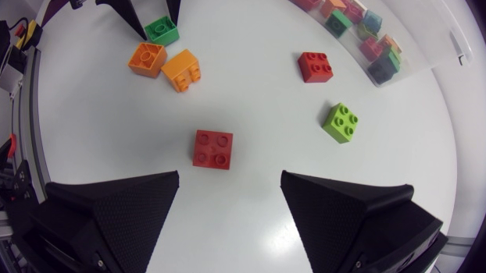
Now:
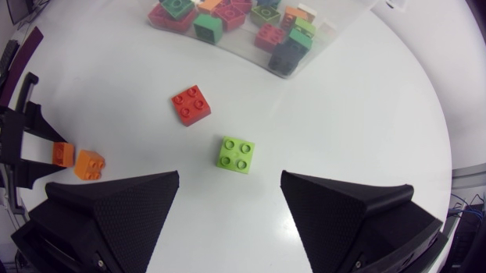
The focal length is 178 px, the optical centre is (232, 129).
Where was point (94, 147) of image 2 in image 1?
hidden
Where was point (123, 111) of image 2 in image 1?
[242, 41]
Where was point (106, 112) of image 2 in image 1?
[219, 35]
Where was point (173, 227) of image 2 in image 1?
[259, 174]
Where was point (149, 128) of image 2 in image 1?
[268, 67]
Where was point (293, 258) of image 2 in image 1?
hidden
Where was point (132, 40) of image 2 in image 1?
out of view
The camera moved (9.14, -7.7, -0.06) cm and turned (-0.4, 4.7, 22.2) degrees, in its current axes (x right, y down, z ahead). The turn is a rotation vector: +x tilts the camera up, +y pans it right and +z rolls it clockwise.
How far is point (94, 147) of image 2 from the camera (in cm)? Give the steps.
In image 1: hidden, so can't triangulate
Depth by eye ≈ 18.1 cm
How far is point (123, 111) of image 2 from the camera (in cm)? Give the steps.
In image 1: (242, 41)
Lens distortion: too large to triangulate
Depth by eye ≈ 19.3 cm
